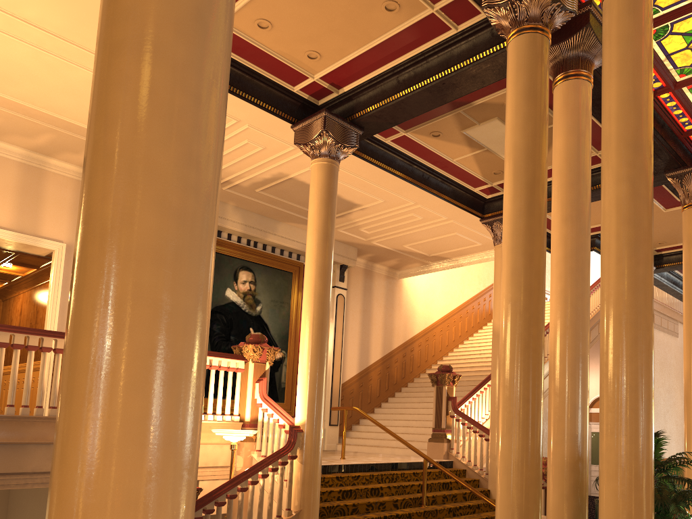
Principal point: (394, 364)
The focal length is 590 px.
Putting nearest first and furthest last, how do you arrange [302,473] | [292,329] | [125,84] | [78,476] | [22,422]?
[78,476], [125,84], [22,422], [302,473], [292,329]

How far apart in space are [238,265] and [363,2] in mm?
7039

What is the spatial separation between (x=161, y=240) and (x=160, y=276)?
9 cm

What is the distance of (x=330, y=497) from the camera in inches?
308

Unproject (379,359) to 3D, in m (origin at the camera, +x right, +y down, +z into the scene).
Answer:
(-0.34, -0.11, 15.32)

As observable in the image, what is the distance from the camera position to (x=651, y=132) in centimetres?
417

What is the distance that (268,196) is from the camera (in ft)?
36.2

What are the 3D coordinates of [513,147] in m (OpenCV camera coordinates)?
(0.96, -1.75, 4.74)

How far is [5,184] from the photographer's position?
363 inches

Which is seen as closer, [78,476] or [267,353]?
[78,476]

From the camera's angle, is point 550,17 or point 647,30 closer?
point 647,30

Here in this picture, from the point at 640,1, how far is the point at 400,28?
2.65m

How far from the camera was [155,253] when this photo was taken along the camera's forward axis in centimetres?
145

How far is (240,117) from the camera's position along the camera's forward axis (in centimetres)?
820

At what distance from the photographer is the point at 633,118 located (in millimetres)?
4123

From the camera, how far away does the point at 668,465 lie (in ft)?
14.8

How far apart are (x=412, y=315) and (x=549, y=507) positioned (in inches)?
457

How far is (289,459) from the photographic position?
6.85 metres

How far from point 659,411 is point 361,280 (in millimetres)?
11672

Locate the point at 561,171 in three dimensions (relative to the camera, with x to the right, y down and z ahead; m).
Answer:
(1.52, -1.75, 5.36)

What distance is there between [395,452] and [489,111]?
7.11 m

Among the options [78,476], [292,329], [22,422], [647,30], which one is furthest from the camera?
[292,329]

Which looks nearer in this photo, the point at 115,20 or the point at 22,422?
the point at 115,20
